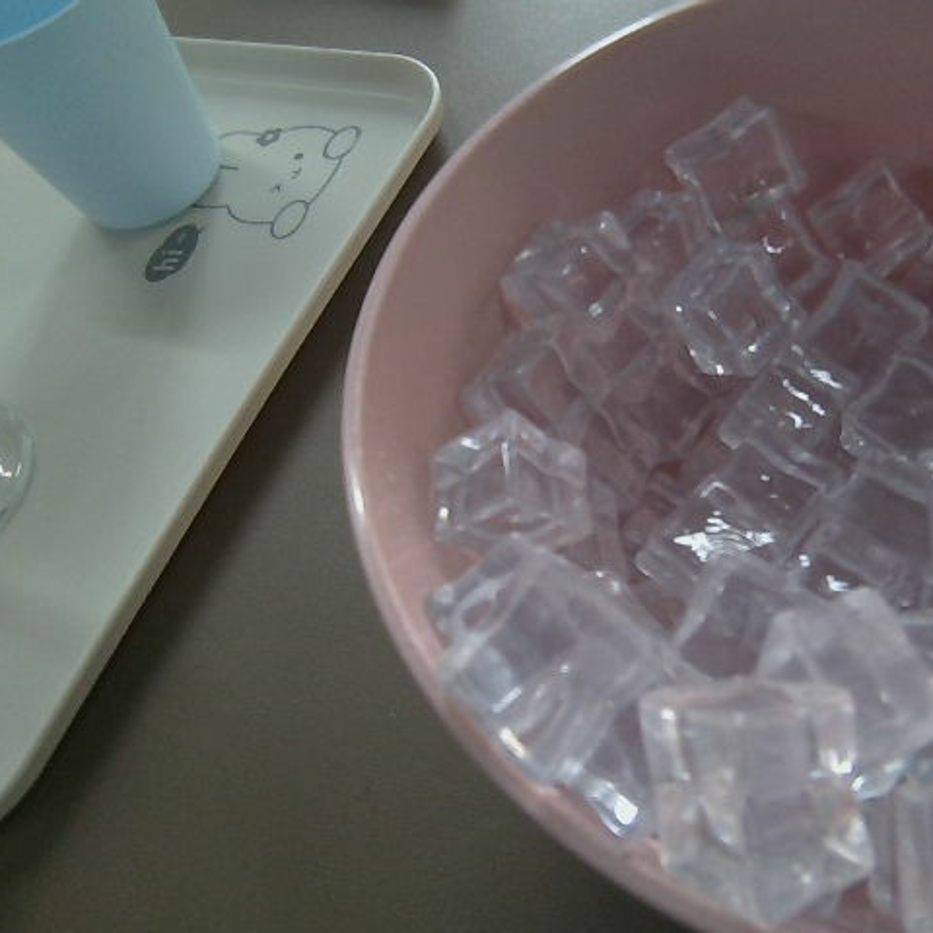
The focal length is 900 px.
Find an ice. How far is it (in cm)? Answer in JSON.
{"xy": [749, 757], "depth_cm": 12.8}
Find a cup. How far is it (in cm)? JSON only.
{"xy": [80, 82], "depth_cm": 29.0}
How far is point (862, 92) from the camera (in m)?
0.216
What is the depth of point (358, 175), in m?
0.337
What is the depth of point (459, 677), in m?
0.134
